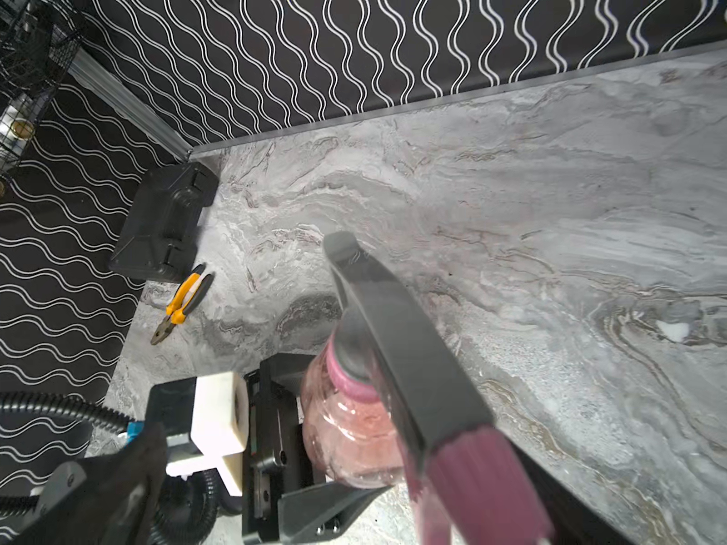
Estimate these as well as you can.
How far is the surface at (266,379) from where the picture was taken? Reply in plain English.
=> 0.226m, roughly.
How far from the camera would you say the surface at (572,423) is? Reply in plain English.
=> Looks like 0.333m.
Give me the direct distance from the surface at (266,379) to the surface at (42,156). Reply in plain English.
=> Straight line: 0.642m.
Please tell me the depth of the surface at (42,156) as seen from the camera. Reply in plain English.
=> Roughly 0.483m from the viewpoint.
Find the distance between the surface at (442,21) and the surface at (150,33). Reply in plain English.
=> ~0.489m
